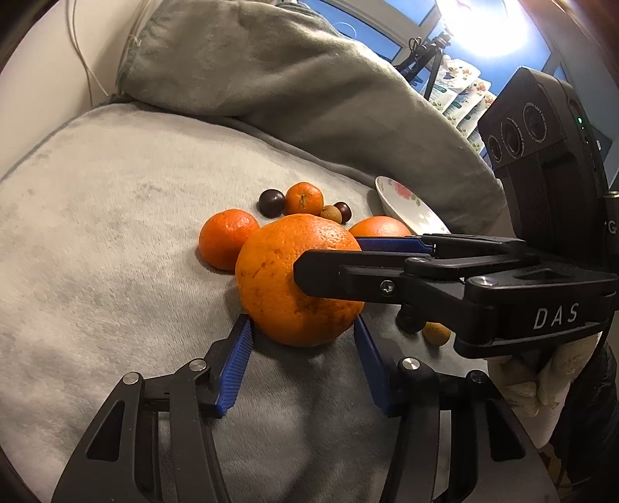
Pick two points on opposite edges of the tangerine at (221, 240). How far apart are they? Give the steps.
True size ≈ 3.8 cm
Opposite edges: (208, 264), (240, 210)
Apparent size = √((240 − 208)² + (264 − 210)²) = 63 px
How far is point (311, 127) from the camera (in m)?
0.324
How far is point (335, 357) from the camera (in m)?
0.139
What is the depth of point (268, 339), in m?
0.127
